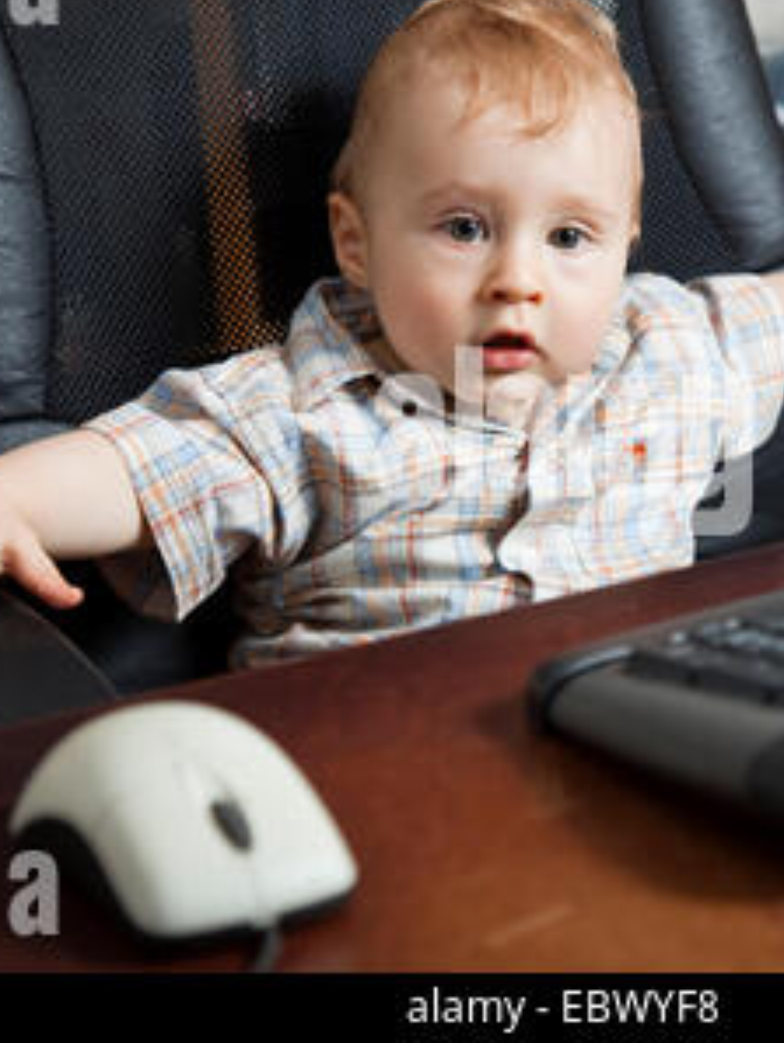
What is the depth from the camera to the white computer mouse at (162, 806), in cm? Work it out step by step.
Edges: (8, 826), (339, 826)
Physical size parallel to the image plane ≈ 8.7 cm
Size in the image = 339 − 8 = 331 px
Focal length ≈ 1940 px
Distance from the camera = focal length × physical size / size in the image = 1940 × 8.7 / 331 = 51.0 cm
